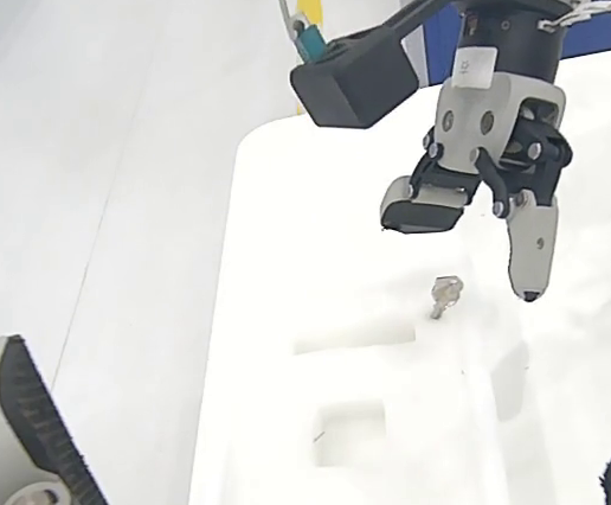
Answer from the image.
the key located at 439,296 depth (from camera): 0.4 m
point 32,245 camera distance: 1.8 m
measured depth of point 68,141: 2.2 m
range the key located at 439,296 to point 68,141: 2.1 m
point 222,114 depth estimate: 2.0 m
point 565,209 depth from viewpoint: 0.5 m
